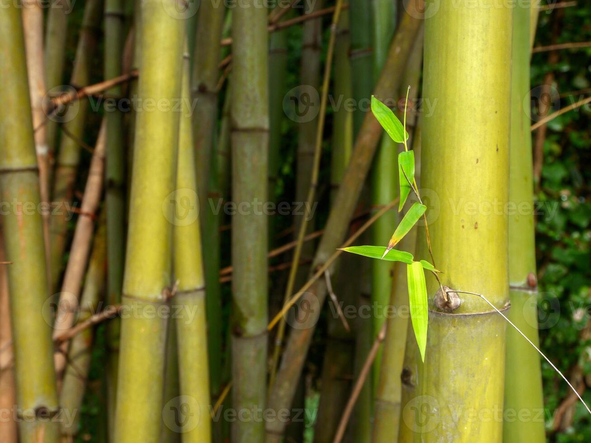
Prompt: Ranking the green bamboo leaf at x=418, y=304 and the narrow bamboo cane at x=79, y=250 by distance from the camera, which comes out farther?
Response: The narrow bamboo cane.

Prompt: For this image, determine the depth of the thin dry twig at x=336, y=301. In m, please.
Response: 1.15 meters.

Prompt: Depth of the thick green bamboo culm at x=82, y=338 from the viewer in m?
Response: 1.40 meters.

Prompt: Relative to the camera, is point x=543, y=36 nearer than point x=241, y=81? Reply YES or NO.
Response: NO.

